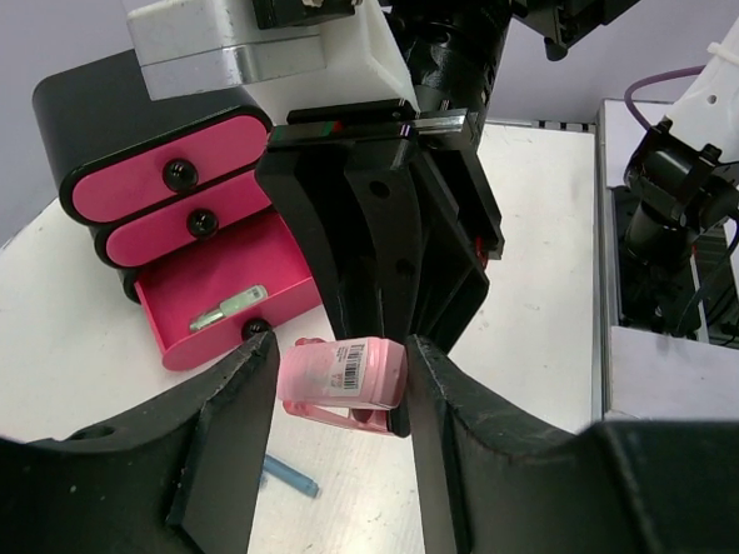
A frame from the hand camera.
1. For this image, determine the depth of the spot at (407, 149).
152 millimeters.
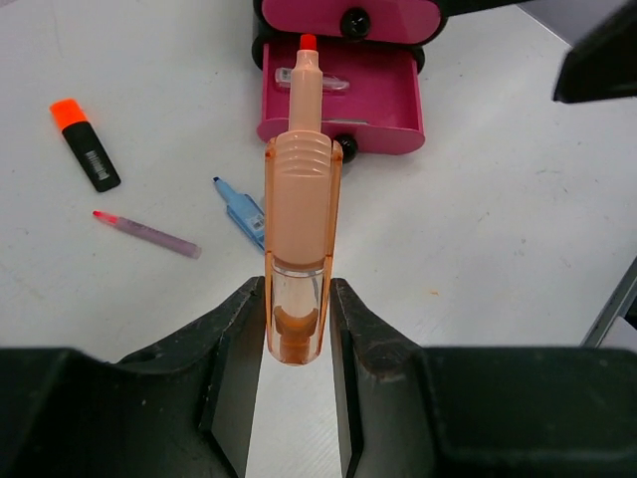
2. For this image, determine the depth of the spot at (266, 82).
402 millimeters.
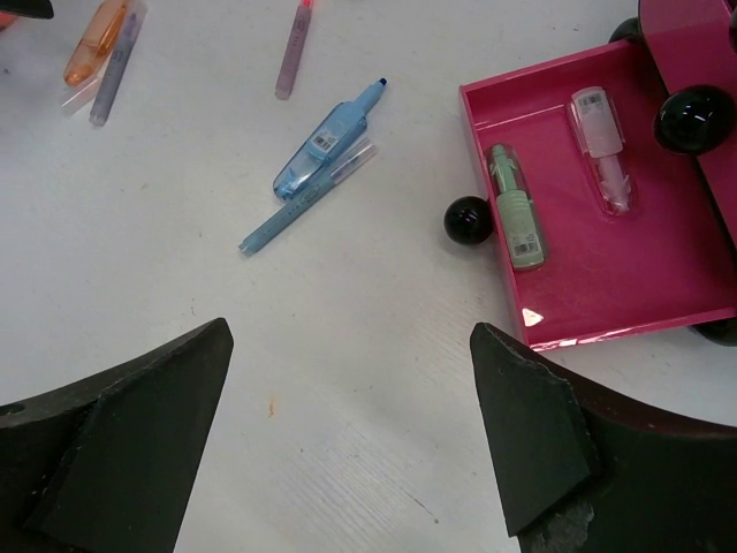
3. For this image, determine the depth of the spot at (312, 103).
345 millimeters.
